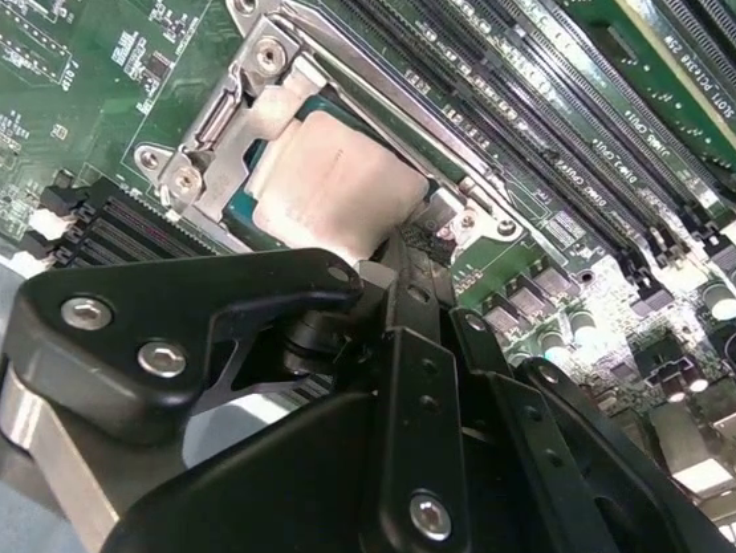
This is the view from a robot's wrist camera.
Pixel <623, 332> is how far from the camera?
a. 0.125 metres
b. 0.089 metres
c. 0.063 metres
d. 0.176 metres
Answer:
d
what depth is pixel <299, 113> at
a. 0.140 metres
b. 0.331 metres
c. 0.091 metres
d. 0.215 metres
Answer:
a
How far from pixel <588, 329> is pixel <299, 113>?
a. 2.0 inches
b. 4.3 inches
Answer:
b
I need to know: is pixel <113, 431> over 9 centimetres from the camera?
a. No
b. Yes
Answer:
a
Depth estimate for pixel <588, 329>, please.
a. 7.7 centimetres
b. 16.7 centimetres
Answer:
b
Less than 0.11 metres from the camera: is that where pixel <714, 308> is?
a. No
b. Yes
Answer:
a
